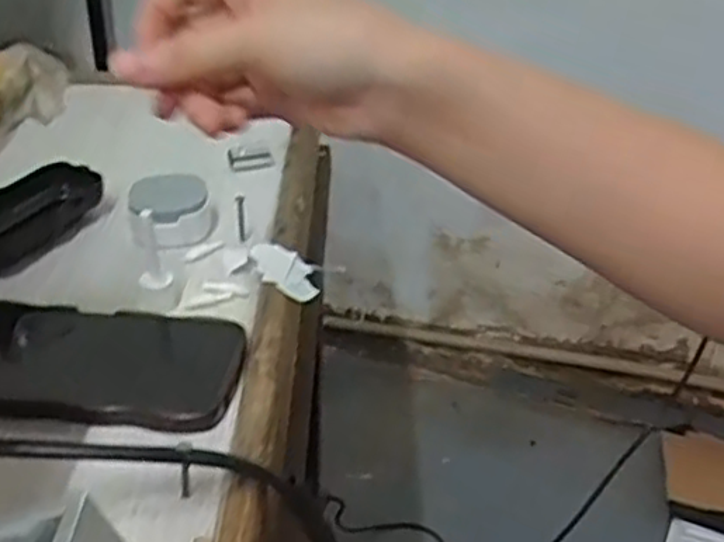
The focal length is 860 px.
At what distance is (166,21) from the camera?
36.4cm

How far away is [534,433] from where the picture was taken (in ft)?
4.92

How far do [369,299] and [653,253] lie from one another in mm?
1262

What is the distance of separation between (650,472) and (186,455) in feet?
3.67

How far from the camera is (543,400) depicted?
5.092 ft

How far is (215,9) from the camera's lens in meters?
0.37

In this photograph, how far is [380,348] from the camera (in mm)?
1624

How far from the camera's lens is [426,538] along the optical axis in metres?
1.28

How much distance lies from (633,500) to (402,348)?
1.601ft

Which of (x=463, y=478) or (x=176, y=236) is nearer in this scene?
(x=176, y=236)

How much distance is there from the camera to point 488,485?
137.9 centimetres

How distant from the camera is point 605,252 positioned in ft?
1.16

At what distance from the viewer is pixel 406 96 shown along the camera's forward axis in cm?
34.2

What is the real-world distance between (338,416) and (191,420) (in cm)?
123.9

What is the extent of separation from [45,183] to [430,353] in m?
1.06

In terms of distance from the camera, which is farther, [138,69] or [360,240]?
[360,240]

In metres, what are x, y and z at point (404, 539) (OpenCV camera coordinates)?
(0.062, 0.395, 1.264)

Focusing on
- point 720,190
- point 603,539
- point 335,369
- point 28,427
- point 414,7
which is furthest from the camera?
point 335,369

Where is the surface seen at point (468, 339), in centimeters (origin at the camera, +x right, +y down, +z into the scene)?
(19.1, 12.2, 154.4)

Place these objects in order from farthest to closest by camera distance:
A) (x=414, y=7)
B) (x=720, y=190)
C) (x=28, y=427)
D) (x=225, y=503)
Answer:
(x=414, y=7) > (x=28, y=427) > (x=225, y=503) > (x=720, y=190)

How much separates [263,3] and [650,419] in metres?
1.33

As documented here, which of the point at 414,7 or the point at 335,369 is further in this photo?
the point at 335,369

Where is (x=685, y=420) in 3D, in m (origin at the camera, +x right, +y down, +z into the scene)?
(0.549, 0.255, 1.481)
